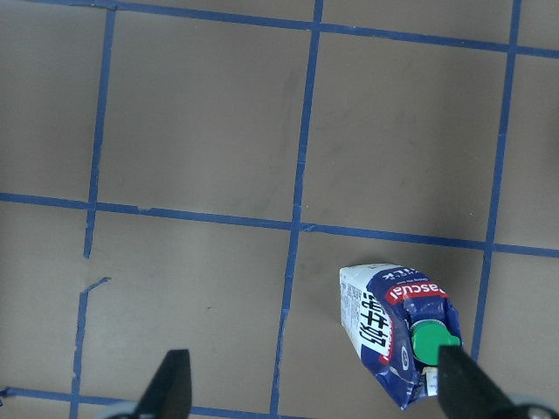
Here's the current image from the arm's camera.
viewer distance to the green cap - 12.2 inches.
sideways alignment to the green cap - Right by 4.0 inches.
